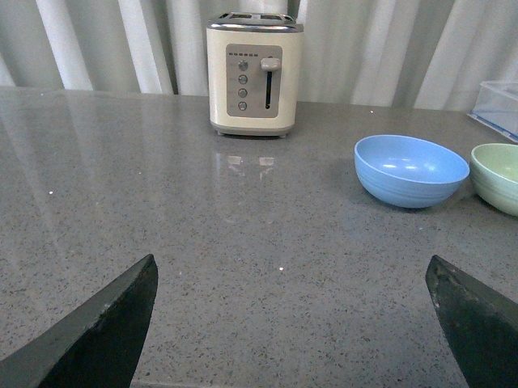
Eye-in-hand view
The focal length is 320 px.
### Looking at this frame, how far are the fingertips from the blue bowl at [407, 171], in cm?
roughly 42.4 centimeters

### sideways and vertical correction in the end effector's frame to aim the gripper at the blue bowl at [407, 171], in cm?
20.8 centimeters to the right, then 13.0 centimeters down

